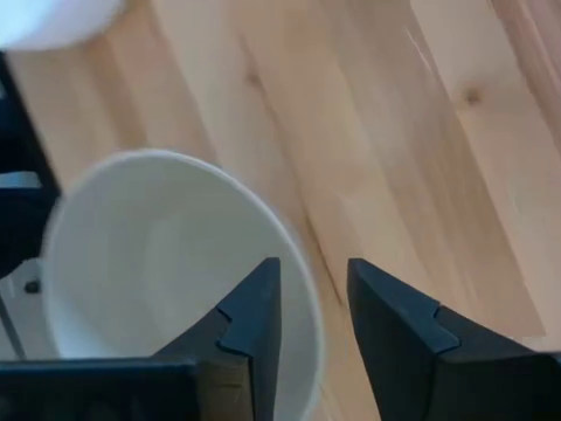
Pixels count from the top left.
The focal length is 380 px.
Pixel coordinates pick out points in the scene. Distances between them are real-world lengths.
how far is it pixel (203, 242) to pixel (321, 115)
11.1 centimetres
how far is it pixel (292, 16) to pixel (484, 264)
16.7 centimetres
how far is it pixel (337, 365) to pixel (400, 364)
17.5 centimetres
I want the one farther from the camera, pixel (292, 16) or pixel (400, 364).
Pixel (292, 16).
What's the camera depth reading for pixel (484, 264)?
Roughly 19.4 centimetres from the viewpoint.
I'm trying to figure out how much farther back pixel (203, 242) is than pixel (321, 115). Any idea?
Pixel (203, 242) is farther by 3.8 centimetres.
